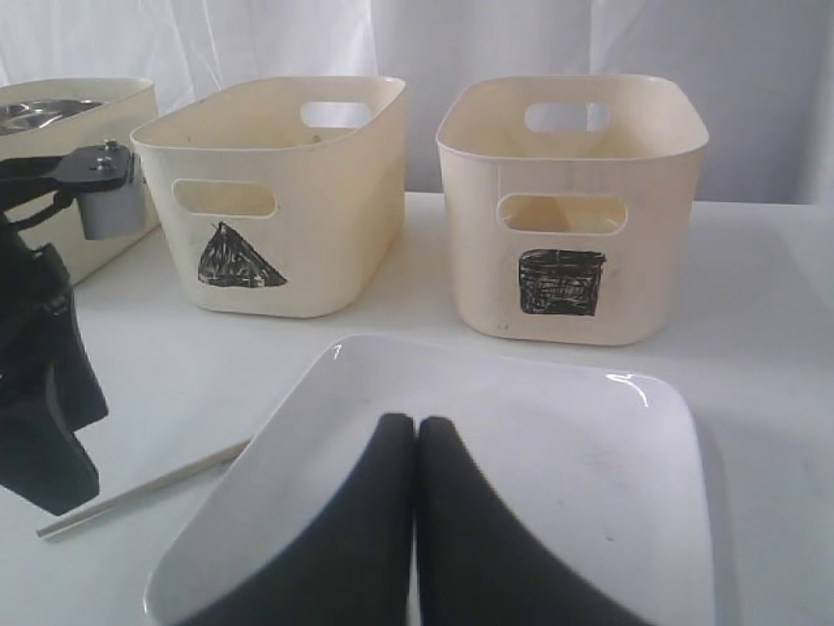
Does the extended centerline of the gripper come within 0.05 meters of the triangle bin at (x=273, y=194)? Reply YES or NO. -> NO
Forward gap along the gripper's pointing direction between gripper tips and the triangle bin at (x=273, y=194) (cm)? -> 35.1
